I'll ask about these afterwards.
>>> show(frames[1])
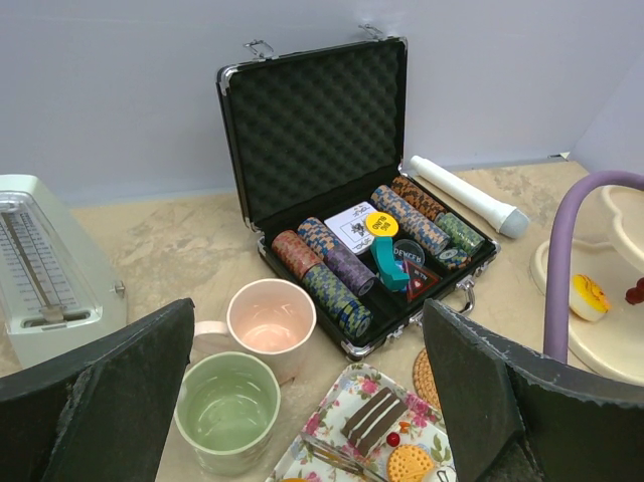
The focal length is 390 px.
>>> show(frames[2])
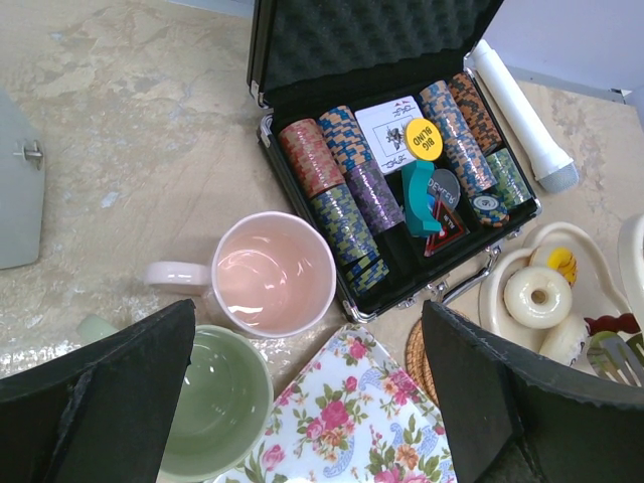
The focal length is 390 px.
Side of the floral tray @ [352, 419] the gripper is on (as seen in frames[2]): left
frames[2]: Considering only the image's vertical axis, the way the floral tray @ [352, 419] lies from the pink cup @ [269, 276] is down.
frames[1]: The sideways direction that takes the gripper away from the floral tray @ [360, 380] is left.
